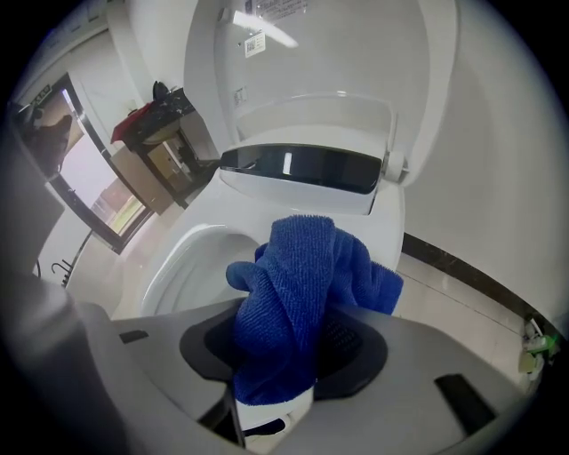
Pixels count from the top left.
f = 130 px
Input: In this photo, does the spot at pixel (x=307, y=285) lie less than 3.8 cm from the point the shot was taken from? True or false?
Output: false
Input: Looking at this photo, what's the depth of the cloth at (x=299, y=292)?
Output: roughly 8.1 cm
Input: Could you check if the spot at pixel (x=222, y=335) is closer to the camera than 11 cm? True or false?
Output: true
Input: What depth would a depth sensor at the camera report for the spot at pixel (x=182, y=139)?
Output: roughly 104.0 cm
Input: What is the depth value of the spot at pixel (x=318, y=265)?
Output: roughly 8.7 cm
